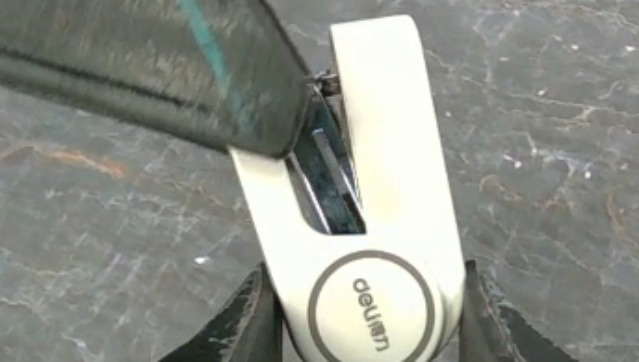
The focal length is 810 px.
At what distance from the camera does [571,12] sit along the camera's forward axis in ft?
1.316

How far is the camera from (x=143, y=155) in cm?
43.2

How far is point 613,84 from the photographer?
36.5cm

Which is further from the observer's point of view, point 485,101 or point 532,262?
point 485,101

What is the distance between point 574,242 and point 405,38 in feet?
0.681

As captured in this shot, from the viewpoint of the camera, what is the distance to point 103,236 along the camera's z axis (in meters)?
0.406

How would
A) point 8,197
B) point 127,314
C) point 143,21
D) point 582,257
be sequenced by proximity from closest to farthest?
point 143,21
point 582,257
point 127,314
point 8,197

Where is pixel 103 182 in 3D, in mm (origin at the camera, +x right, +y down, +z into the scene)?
(-112, 1, 429)

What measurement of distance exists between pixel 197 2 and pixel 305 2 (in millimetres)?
356

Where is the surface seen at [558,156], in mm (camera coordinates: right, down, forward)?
(107, -11, 351)

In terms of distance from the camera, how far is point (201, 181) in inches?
16.05

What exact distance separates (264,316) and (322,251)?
0.69 inches

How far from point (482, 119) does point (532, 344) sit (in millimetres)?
283

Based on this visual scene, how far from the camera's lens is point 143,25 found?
0.121 m

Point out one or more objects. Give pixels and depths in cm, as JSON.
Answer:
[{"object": "small white stapler", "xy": [365, 214], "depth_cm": 13.5}]

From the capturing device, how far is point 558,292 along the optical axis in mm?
313

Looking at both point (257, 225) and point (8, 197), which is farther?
point (8, 197)

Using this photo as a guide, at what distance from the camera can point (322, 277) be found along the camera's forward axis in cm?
13.2
